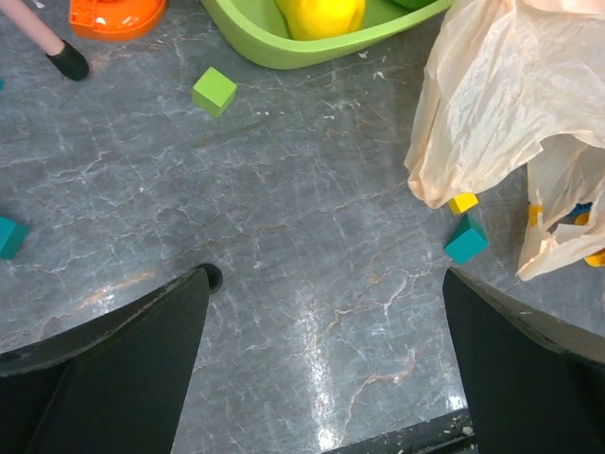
tool tip to the green tub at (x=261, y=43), distance please
Give it in millimeters. Roughly is fine.
Answer:
200
How much space is there between your fingertips and the plastic bag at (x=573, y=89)? Give it in millimeters. Roughly is fine.
Answer:
288
Robot, how far forward along the gripper's pointing direction is the yellow fruit from your fingertips? Give it in millimeters. Roughly is fine.
Answer:
249
Sighting down the gripper, is the yellow fruit within 30 mm of that line?
Answer:
Yes
